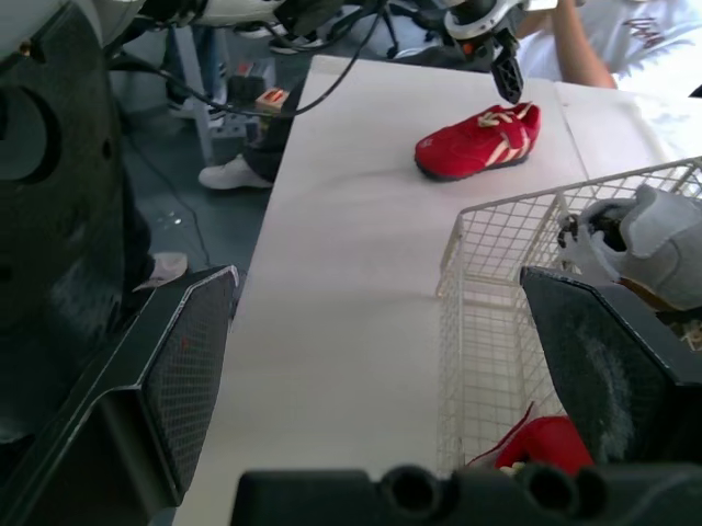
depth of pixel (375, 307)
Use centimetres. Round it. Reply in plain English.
In camera coordinates, pixel (375, 307) has a depth of 40 centimetres.

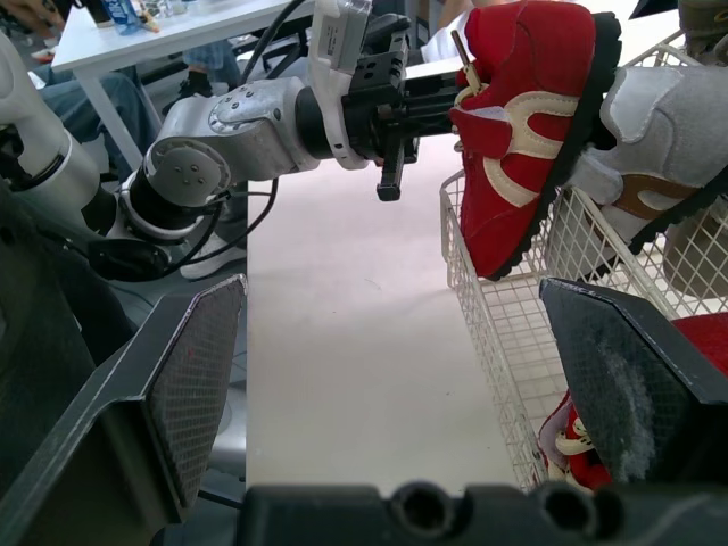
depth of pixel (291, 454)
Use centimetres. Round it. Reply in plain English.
In camera coordinates, pixel (291, 454) has a depth of 31 centimetres.

